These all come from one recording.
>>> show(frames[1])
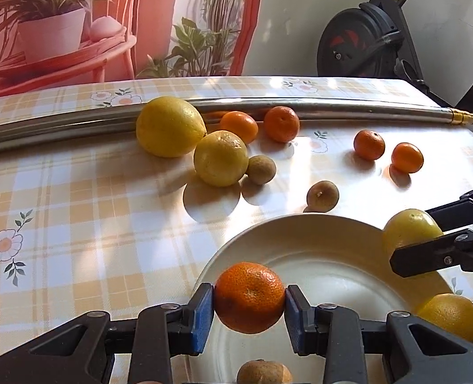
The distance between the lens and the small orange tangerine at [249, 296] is 13.7 cm.
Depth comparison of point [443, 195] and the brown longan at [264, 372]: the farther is point [443, 195].
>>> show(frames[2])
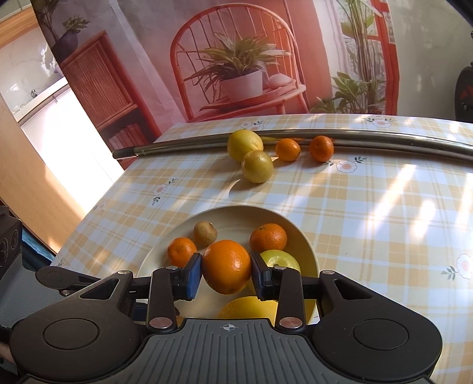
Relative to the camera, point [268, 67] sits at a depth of 60.2 cm.
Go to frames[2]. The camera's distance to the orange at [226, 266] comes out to 12.7 cm.
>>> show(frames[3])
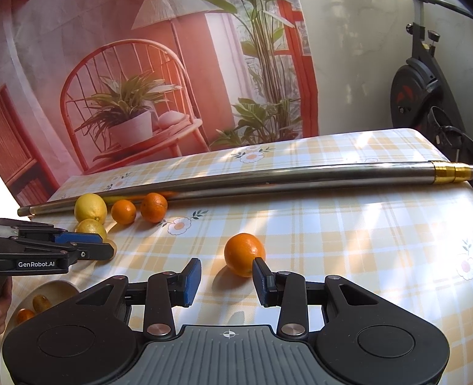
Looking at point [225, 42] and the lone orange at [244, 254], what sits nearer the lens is the lone orange at [244, 254].
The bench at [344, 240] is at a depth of 19.7 cm.
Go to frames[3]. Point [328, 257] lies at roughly 18.7 cm from the camera.
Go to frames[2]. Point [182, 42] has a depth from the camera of 51.3 cm.
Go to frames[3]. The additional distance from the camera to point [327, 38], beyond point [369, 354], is 89.7 cm.
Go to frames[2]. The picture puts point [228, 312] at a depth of 15.1 cm.
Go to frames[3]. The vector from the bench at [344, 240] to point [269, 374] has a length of 18.5 cm.
